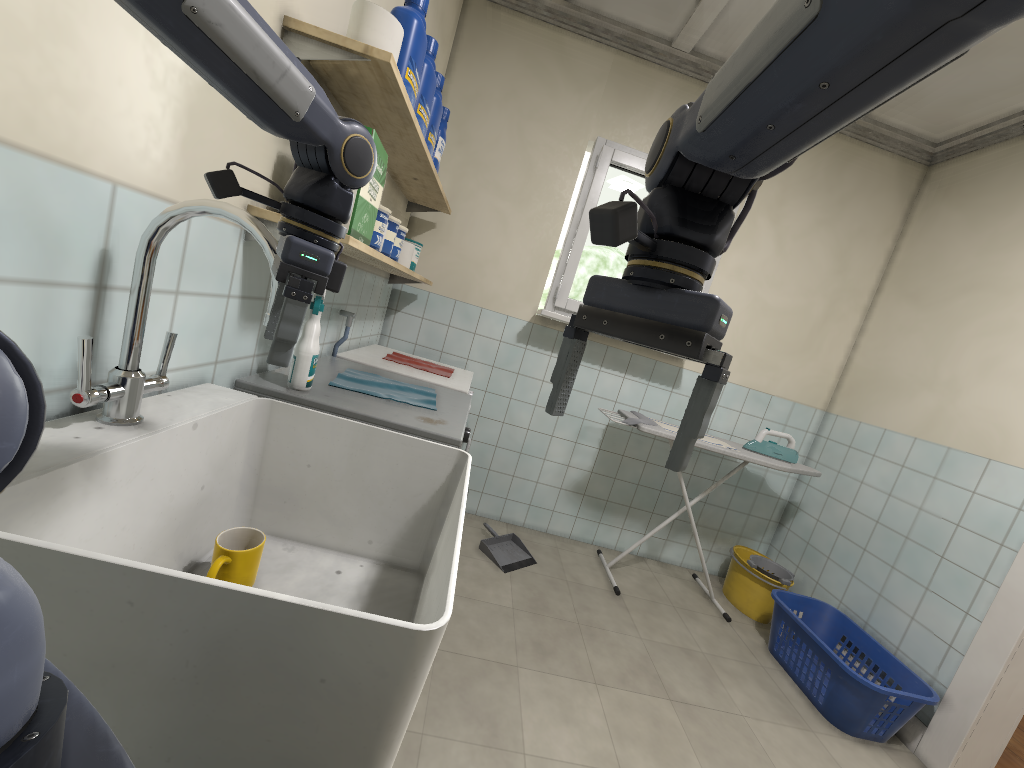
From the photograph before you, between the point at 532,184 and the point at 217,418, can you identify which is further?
the point at 532,184

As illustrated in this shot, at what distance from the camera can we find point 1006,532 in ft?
5.169

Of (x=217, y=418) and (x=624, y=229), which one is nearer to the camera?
(x=624, y=229)

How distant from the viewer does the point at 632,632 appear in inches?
73.52

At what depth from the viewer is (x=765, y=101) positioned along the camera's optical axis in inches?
8.22

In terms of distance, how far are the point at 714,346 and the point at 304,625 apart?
0.451m

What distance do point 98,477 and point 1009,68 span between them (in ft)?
10.260

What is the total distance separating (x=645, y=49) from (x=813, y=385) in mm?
2082

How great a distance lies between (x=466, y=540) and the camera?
2204mm

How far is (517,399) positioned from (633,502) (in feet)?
3.178

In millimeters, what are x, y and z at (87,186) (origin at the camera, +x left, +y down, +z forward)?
(559, -260, 545)

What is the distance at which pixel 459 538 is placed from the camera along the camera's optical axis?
59.0 centimetres

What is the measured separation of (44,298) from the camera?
53.2cm

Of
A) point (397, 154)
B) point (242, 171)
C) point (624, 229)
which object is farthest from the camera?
point (397, 154)

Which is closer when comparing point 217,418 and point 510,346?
point 217,418

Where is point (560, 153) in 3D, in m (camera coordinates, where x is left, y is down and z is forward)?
(-0.257, -1.220, 2.192)

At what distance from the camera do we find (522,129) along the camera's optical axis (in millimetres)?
2164

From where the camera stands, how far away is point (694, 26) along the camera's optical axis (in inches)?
75.03

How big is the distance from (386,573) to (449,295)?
162.7 centimetres

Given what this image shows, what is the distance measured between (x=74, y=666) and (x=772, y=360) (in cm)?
285.8

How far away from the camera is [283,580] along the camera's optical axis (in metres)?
0.832

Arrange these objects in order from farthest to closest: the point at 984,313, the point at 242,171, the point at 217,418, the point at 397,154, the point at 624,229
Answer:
1. the point at 984,313
2. the point at 397,154
3. the point at 242,171
4. the point at 217,418
5. the point at 624,229

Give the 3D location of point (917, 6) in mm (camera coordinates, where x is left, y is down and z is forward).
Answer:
(-137, -127, 140)
